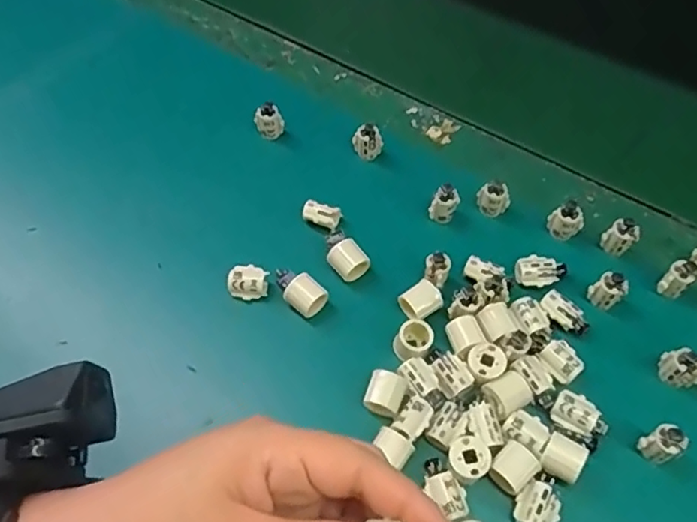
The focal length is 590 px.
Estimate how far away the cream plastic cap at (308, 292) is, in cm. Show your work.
Edges: (290, 281), (321, 309)
Actual size ≈ 2.5 cm
Size in the image = √((321 − 290)² + (309 − 281)²) = 42 px
Depth = focal length × actual size ÷ size in the image = 590 × 2.5 ÷ 42 = 35.1 cm
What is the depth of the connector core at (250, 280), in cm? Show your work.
Edges: (226, 282), (268, 282)
Actual size ≈ 2.5 cm
Size in the image = 268 − 226 = 42 px
Depth = focal length × actual size ÷ size in the image = 590 × 2.5 ÷ 42 = 35.1 cm
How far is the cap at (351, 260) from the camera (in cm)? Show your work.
Edges: (335, 244), (362, 275)
Actual size ≈ 2.5 cm
Size in the image = √((362 − 335)² + (275 − 244)²) = 41 px
Depth = focal length × actual size ÷ size in the image = 590 × 2.5 ÷ 41 = 36.0 cm
